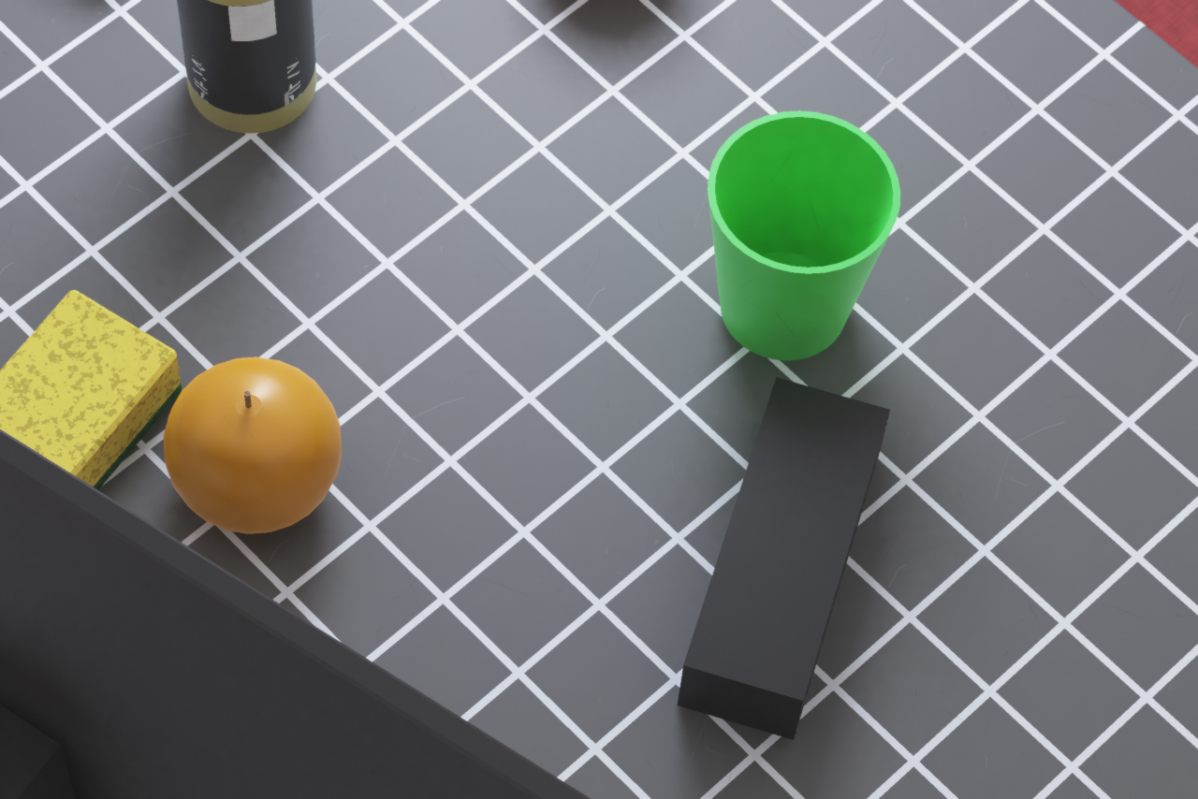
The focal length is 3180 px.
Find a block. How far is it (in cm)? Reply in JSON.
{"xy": [782, 559], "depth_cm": 130.2}
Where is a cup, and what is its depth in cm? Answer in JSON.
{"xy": [797, 219], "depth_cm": 139.9}
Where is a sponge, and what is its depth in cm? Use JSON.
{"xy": [86, 388], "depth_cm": 133.6}
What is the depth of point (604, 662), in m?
1.320
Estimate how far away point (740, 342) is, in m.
1.397
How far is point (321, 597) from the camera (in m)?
1.330
